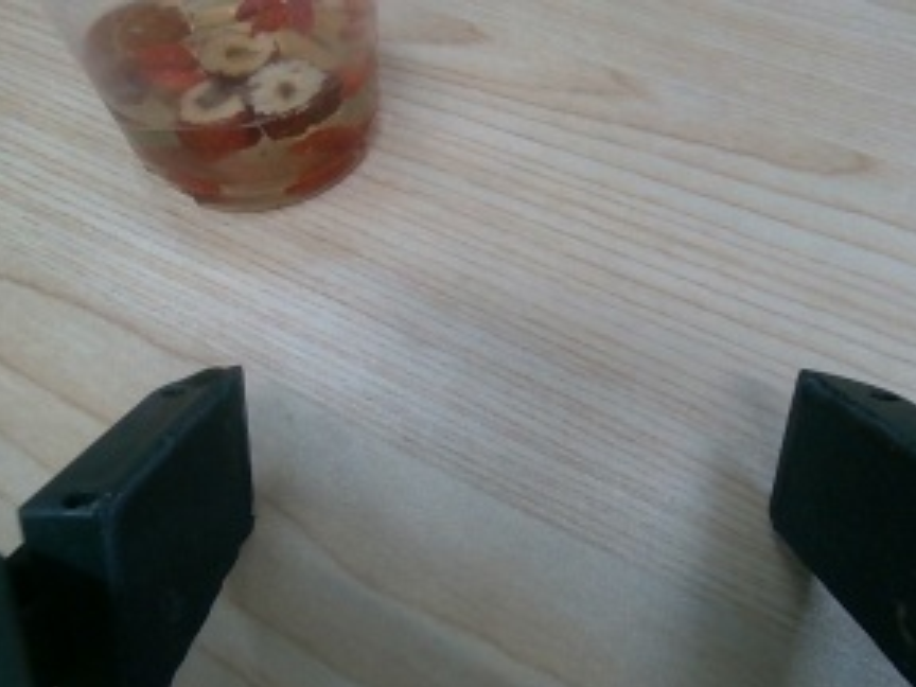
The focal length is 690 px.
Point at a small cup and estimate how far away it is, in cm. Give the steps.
Location: (236, 81)
Edges: (106, 104), (376, 104)
Apparent span = 376 − 106 = 270 px
True span ≈ 4.5 cm
Distance = focal length × true span / apparent span = 690 × 4.5 / 270 = 11.5 cm
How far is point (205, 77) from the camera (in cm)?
10.4
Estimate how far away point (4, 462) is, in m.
0.11
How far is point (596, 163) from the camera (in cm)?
13.4
